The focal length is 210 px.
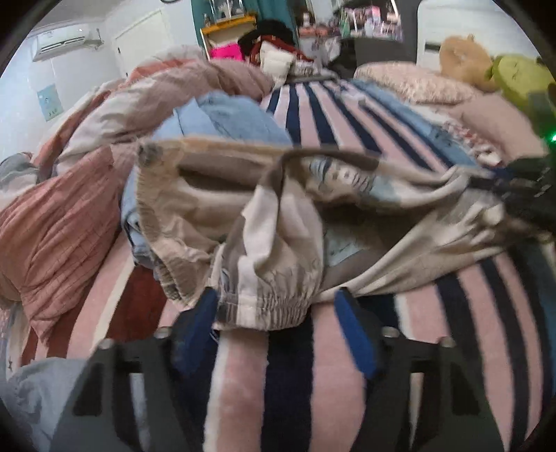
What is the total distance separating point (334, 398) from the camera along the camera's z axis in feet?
0.344

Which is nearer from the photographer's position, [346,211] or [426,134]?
[346,211]

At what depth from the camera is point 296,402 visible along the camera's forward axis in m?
0.108

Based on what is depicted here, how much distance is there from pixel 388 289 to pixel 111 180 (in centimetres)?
36.7

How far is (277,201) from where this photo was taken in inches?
6.16

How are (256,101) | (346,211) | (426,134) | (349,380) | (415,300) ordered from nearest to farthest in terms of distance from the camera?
(349,380), (415,300), (346,211), (426,134), (256,101)

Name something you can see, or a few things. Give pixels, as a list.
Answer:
- crumpled pink duvet [52, 236]

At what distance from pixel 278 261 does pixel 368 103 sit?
622 millimetres

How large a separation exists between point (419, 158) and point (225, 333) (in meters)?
0.366

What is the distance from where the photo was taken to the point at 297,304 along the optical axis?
0.467 feet

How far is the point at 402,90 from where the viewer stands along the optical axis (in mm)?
503

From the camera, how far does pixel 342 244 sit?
0.172m

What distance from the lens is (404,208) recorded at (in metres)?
0.164

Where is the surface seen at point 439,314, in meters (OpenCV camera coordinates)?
(0.131, 0.064, 0.124)

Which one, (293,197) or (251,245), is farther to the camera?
(293,197)

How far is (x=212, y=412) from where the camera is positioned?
10.7cm

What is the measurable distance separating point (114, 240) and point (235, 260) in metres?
0.263

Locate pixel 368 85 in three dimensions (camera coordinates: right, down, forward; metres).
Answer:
(0.403, -0.649, 0.700)
